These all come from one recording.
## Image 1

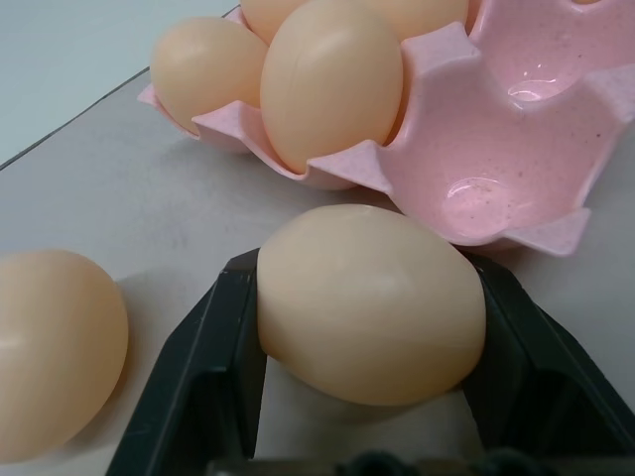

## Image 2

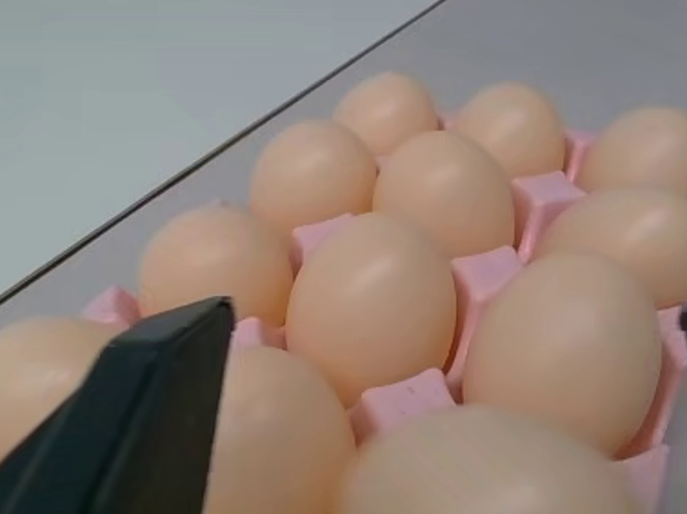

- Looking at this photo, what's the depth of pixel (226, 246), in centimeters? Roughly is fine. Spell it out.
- Seventeen centimetres
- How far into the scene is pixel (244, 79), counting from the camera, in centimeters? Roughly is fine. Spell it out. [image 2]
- Thirty-eight centimetres
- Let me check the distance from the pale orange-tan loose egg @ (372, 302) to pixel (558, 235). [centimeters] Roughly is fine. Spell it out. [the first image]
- Three centimetres
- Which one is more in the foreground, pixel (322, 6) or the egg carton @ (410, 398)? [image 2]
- The egg carton @ (410, 398)
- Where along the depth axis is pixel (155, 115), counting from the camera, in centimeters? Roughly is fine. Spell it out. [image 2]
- Thirty-five centimetres
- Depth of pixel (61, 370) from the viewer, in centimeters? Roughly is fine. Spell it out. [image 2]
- Fourteen centimetres
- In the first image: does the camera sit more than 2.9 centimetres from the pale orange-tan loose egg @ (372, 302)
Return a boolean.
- True
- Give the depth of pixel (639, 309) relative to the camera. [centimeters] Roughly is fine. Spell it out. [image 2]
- Fourteen centimetres
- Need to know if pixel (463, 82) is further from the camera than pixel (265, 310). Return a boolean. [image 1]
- True
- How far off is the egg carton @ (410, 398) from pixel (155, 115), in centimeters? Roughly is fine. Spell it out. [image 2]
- Twenty-six centimetres
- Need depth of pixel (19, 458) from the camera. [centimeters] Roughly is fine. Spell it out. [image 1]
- Eight centimetres
